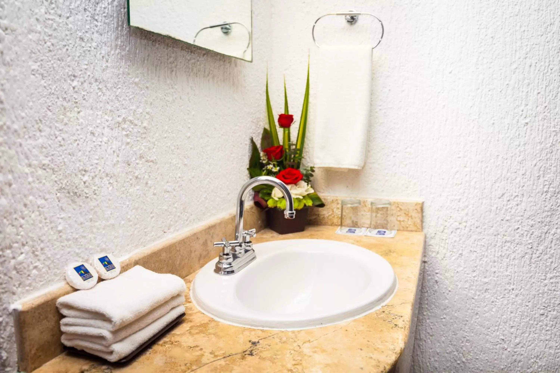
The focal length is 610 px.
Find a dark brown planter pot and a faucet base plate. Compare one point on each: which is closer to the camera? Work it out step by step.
Dark brown planter pot: at (287, 223), depth ≈ 160.4 cm
Faucet base plate: at (235, 264), depth ≈ 130.3 cm
Compare the depths: 130.3 < 160.4
Answer: faucet base plate
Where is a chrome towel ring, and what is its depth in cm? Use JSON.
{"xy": [350, 20], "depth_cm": 163.9}
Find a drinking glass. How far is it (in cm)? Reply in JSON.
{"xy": [350, 214], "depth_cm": 166.5}
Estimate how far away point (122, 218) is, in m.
1.18
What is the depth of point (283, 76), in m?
1.72
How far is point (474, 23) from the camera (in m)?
1.54
